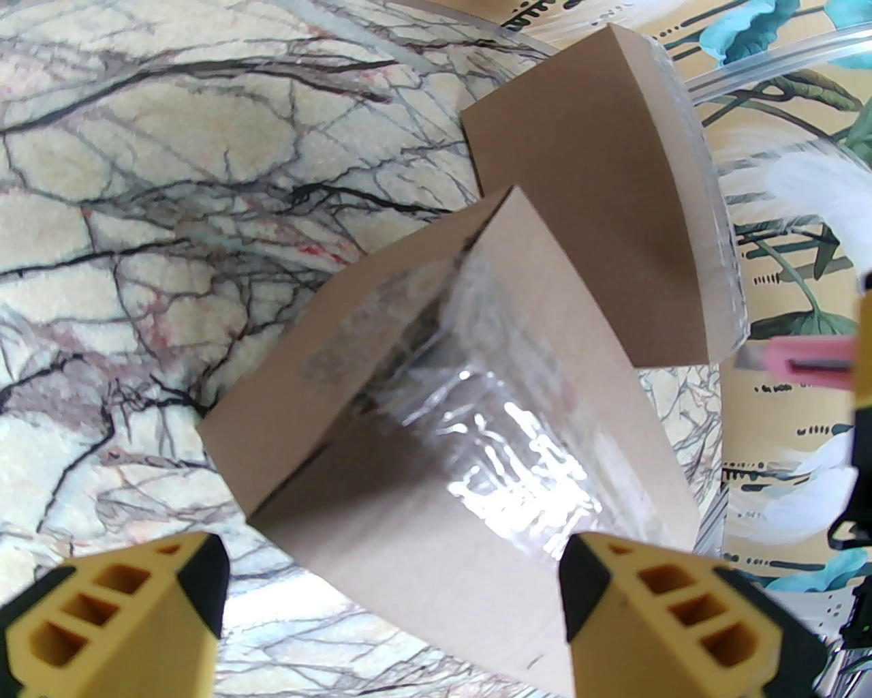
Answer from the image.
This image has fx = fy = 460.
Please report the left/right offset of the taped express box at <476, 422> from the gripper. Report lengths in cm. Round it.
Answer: Right 3 centimetres
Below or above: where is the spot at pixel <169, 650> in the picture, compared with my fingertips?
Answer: Below
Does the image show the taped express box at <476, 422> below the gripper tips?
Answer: No
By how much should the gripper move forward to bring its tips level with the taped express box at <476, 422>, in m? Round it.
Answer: 0.03 metres
